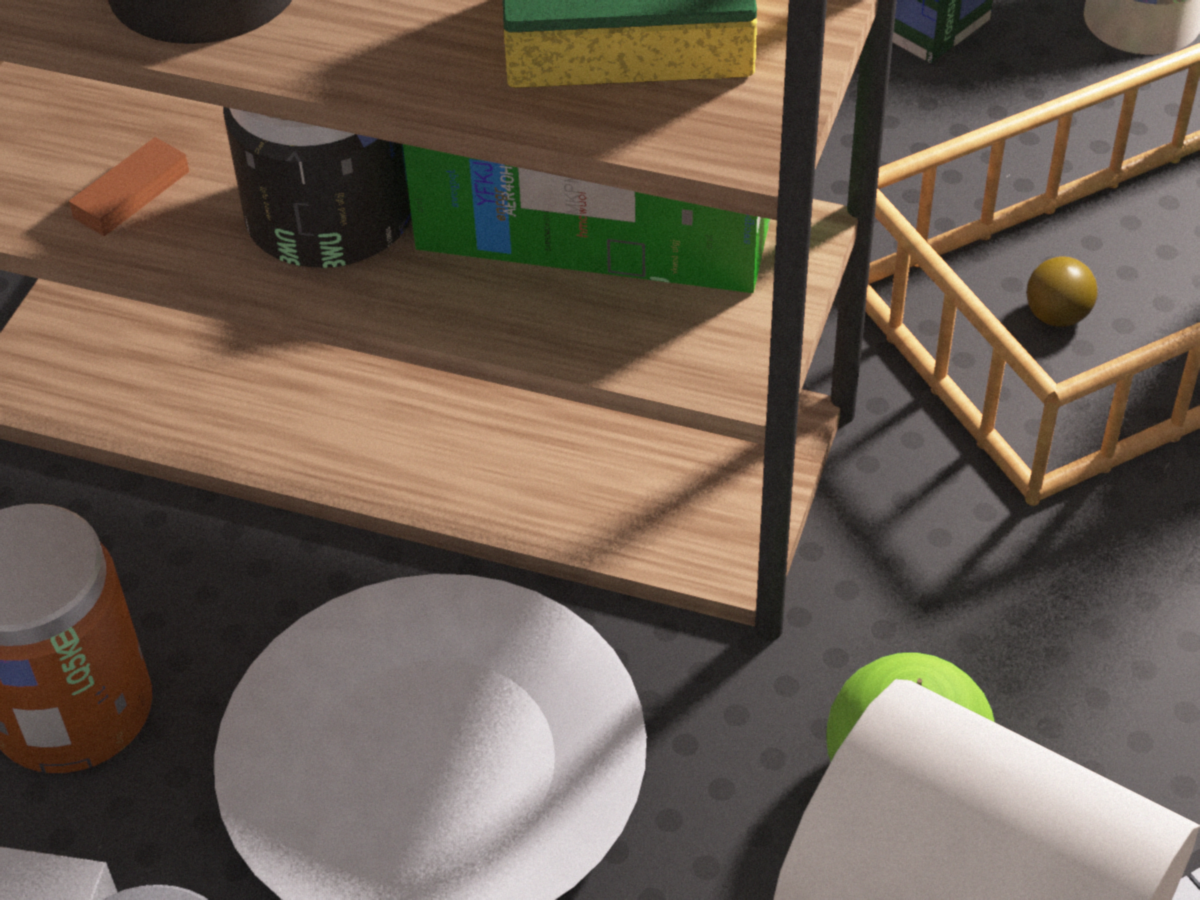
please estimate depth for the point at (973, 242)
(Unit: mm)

Approximately 1292 millimeters.

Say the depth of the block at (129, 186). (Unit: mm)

Close to 1092 millimeters.

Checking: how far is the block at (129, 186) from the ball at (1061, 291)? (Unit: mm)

~513 millimeters

